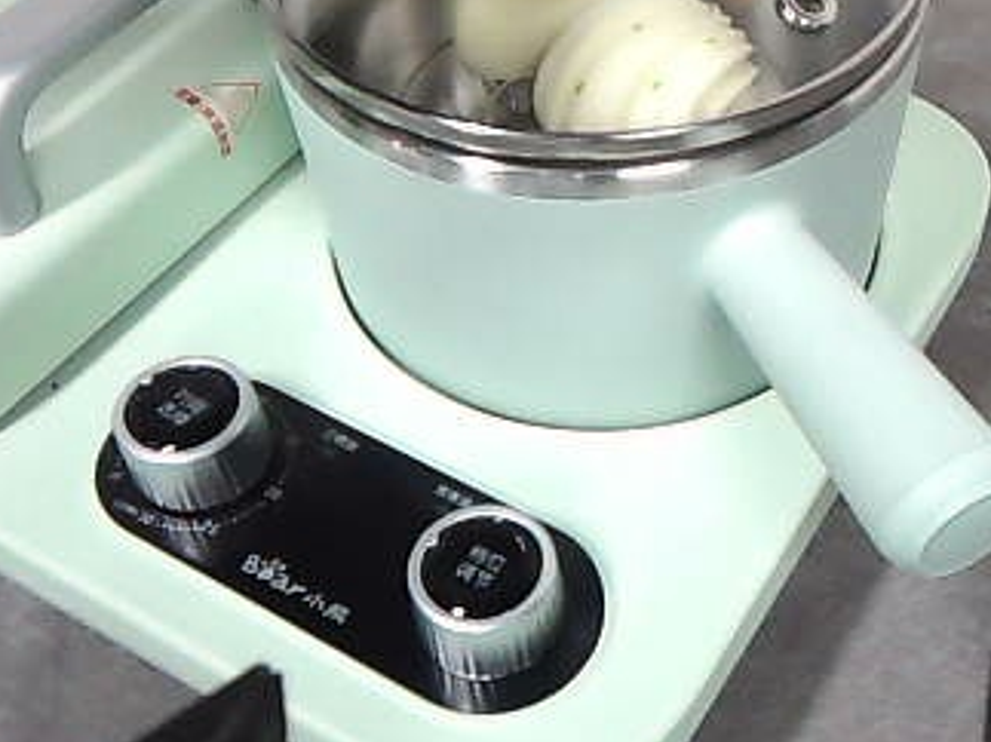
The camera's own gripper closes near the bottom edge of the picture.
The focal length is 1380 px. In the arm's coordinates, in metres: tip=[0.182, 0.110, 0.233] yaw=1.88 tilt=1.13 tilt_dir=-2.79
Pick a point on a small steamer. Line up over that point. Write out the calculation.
Small steamer: pixel (544, 271)
Going straight down, the gripper lands: below the image
Error right in the image ≈ -0.026 m
Error up in the image ≈ 0.158 m
Image right, in the arm's axes = (cos(yaw), sin(yaw)) = (cos(1.88), sin(1.88)) = (-0.304, 0.953)
Image up, in the arm's axes = (-sin(yaw), cos(yaw)) = (-0.953, -0.304)
Move = error right * image right + error up * image up = -0.026 * (-0.304, 0.953) + 0.158 * (-0.953, -0.304) = (-0.143, -0.073) m
Goal = tip + move = (0.182, 0.110) + (-0.143, -0.073) = (0.039, 0.037) m
Distance to move = sqrt((-0.143)^2 + (-0.073)^2) = 0.161 m
Lined up to begin with (within 0.02 m)? 0.161 >= 0.02, so no
